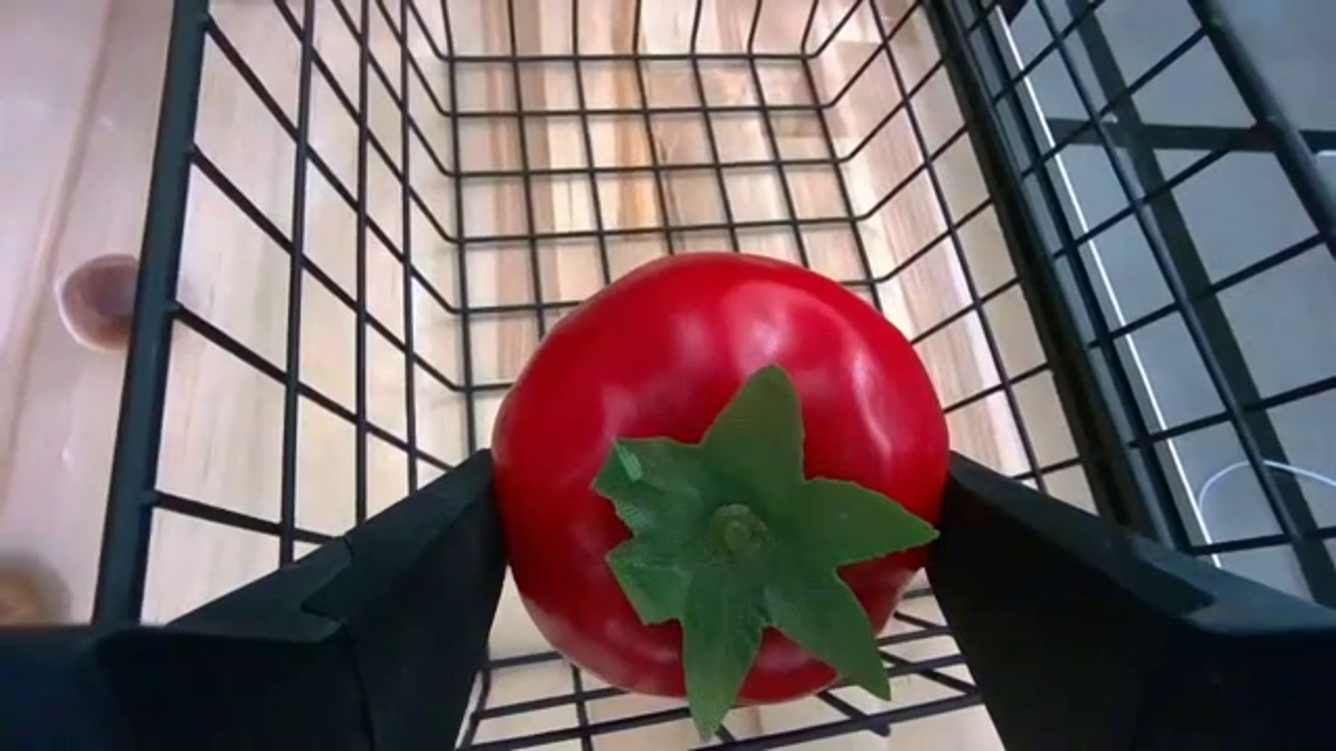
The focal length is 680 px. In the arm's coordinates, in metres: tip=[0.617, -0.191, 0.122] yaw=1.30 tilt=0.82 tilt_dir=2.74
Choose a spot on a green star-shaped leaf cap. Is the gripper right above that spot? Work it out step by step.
Green star-shaped leaf cap: at (719, 470)
Where the gripper would land: (731, 487)
Offset right in the image ≈ -0.008 m
Offset up in the image ≈ -0.005 m, after correcting for the viewing angle (in raw pixels, the point is above the landing spot)
Image right, in the arm's axes = (cos(yaw), sin(yaw)) = (cos(1.30), sin(1.30)) = (0.267, 0.964)
Image up, in the arm's axes = (-sin(yaw), cos(yaw)) = (-0.964, 0.267)
Move = offset right * image right + offset up * image up = -0.008 * (0.267, 0.964) + (-0.005) * (-0.964, 0.267) = (0.003, -0.009) m
Target = tip + move = (0.617, -0.191) + (0.003, -0.009) = (0.620, -0.200) m
Length of the move = sqrt(0.003^2 + (-0.009)^2) = 0.009 m
Lined up (within 0.02 m)? 0.009 < 0.02, so yes
